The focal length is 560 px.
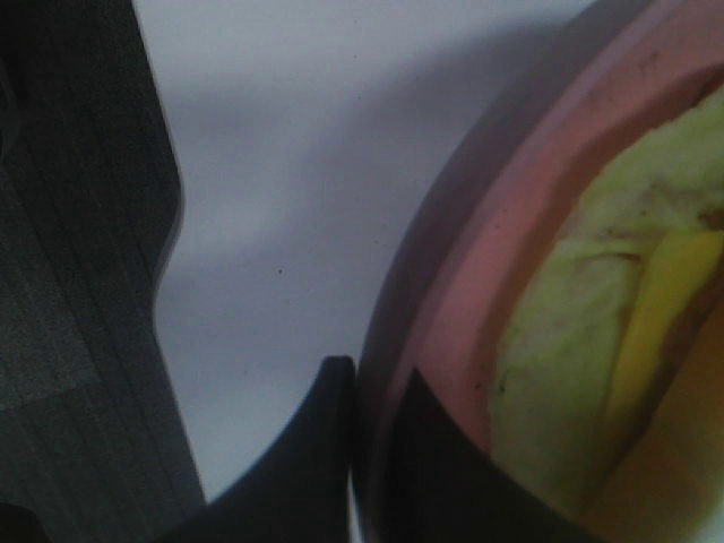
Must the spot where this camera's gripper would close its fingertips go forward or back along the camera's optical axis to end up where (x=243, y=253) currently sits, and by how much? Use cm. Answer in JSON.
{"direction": "forward", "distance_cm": 11.1}

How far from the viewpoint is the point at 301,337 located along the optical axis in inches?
10.02

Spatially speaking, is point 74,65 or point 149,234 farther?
point 149,234

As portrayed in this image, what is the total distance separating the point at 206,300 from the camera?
0.235 m

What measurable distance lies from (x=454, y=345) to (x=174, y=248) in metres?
0.142

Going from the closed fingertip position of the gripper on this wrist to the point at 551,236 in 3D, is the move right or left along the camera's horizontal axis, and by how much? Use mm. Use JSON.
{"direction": "right", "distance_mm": 38}

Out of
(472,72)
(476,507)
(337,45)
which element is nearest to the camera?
(476,507)

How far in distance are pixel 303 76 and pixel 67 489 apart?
4.064ft

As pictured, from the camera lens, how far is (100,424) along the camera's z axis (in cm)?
111.8

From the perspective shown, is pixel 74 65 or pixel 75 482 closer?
pixel 74 65

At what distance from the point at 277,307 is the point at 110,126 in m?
0.780

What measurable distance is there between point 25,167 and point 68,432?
0.530 meters

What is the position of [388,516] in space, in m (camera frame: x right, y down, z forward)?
(0.004, 0.043, 0.092)

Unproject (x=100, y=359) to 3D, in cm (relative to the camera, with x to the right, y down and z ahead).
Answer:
(-48.6, 20.3, 105.8)

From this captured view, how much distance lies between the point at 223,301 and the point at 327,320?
0.048 metres

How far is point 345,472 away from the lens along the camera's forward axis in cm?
8.7

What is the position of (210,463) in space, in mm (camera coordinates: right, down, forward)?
(-71, 100, 267)

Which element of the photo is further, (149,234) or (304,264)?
(149,234)

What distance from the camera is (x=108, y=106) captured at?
0.889m

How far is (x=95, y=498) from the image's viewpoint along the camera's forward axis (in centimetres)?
118.8

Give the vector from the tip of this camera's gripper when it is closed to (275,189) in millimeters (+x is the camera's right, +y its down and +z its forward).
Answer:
(-34, -55, 104)

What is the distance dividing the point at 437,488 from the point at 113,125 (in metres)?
0.951

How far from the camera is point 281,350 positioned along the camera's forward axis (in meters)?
0.254

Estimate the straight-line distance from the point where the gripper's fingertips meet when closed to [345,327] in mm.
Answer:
140

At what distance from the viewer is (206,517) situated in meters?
0.064

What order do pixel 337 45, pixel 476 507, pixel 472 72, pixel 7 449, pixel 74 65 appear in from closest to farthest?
pixel 476 507 < pixel 337 45 < pixel 472 72 < pixel 74 65 < pixel 7 449

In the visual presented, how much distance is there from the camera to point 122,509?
1.220 m
